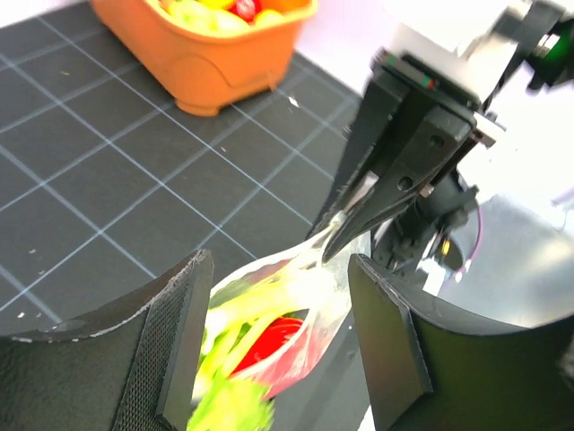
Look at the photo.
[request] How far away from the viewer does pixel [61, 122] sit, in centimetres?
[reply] 52.2 centimetres.
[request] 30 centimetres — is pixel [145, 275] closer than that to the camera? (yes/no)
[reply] No.
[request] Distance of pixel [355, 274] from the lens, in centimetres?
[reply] 13.3 centimetres.
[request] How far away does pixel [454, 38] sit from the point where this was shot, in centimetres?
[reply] 13.4 centimetres.
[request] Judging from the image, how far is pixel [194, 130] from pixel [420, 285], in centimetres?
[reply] 43.7 centimetres.
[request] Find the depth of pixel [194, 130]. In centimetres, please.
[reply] 58.0 centimetres.
